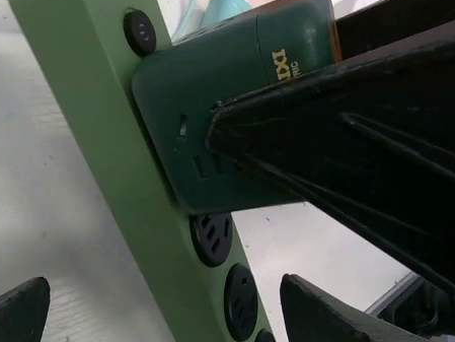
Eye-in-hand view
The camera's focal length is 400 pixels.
- In this picture, the long green power strip is left of the gripper or right?
- left
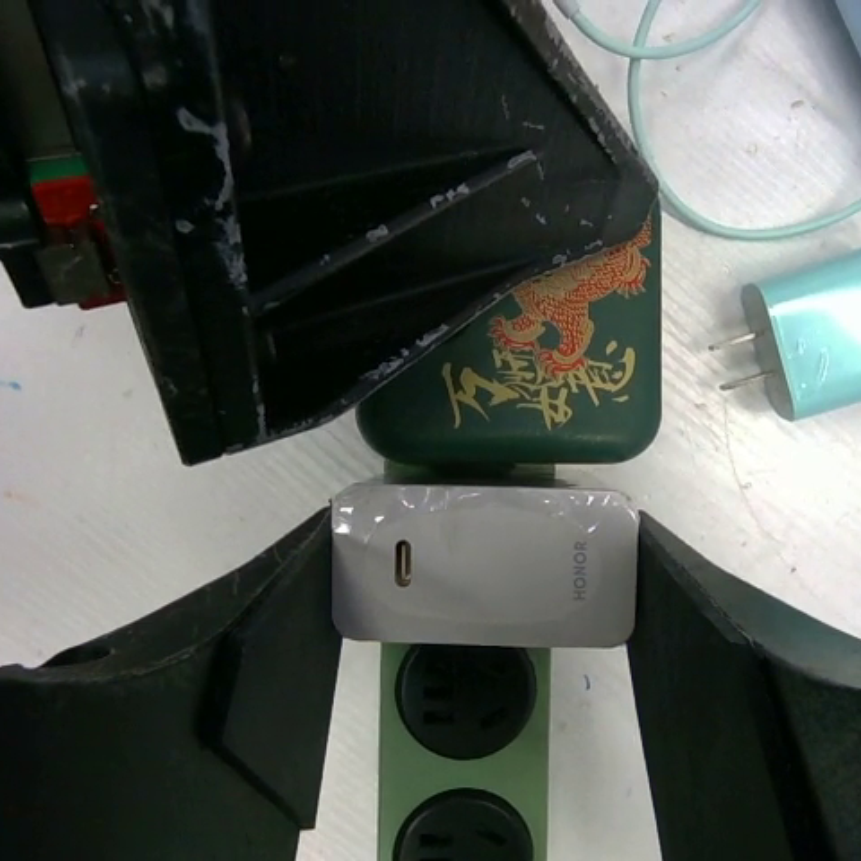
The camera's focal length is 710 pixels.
- In this picture, the light green socket strip near 411,772 is left of the gripper or right?
- left
